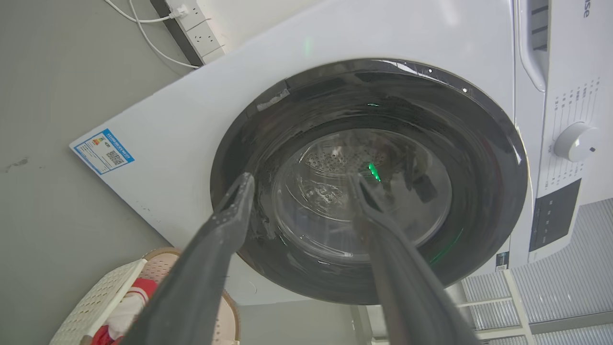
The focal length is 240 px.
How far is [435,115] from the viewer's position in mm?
292

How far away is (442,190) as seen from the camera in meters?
0.379

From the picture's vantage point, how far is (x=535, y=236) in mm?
448

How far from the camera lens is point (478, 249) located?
1.276 feet

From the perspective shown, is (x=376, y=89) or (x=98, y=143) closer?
(x=376, y=89)

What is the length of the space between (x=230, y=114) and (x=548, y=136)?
47.4 centimetres

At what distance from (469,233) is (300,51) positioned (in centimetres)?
39.0

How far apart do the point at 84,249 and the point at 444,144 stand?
0.641 metres

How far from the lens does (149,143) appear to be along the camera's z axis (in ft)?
1.349

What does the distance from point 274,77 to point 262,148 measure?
98mm

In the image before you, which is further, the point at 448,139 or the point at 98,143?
the point at 98,143

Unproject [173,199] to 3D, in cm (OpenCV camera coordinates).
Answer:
(-27.1, 7.2, 48.3)

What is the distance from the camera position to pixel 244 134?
0.326 m

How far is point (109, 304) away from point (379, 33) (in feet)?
1.630

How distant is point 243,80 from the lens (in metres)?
0.322

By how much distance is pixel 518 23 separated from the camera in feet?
0.838

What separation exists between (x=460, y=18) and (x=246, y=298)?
76.1 cm

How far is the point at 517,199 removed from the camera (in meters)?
0.339

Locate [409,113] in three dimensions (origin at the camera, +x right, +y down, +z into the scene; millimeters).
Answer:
(132, -65, 297)

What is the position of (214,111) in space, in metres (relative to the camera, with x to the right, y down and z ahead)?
(-0.136, -0.080, 0.355)
